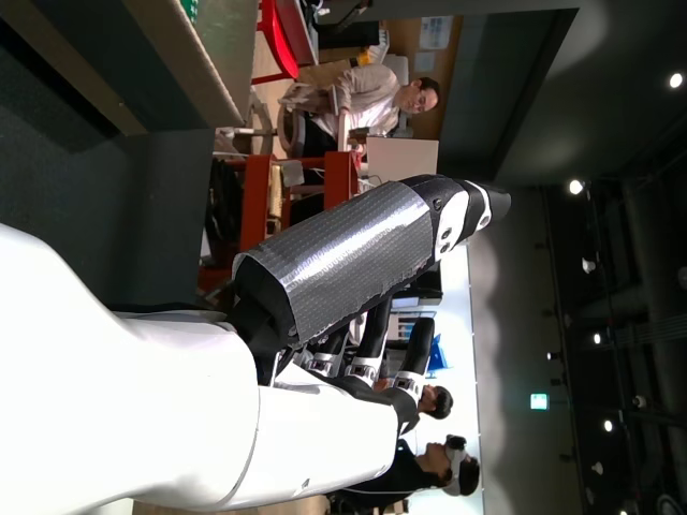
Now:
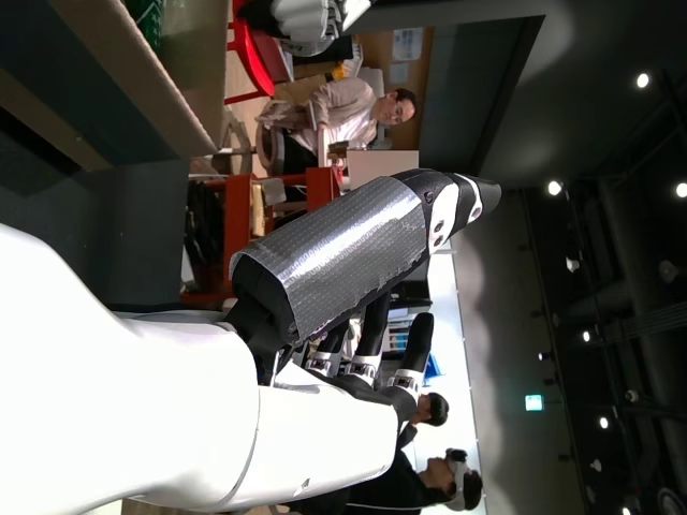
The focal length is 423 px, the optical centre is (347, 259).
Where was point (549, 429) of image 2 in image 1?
[552, 429]
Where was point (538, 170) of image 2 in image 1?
[560, 167]
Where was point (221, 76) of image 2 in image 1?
[251, 55]
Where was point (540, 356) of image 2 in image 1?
[549, 356]
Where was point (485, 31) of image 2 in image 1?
[516, 22]
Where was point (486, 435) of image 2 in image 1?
[489, 430]
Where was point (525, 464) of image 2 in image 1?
[526, 461]
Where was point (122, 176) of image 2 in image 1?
[155, 143]
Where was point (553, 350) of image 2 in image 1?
[562, 350]
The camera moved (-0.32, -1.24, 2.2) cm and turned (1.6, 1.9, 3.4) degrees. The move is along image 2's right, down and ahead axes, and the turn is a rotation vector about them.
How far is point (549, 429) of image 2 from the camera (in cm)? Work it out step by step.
Same point in image 1: (552, 429)
Lens distortion: small
With the camera's turn undone = (552, 429) rotated by (-1.6, -1.9, -3.4) degrees = (547, 428)
Shift in x = 547 − 549 = -2 px, too small to triangulate
Depth ≈ 472.8 cm
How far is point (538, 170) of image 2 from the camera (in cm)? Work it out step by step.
Same point in image 1: (560, 167)
Lens distortion: small
With the camera's turn undone = (560, 167) rotated by (-1.6, -1.9, -3.4) degrees = (536, 169)
Shift in x = 536 − 538 = -2 px, too small to triangulate
Depth ≈ 501.5 cm
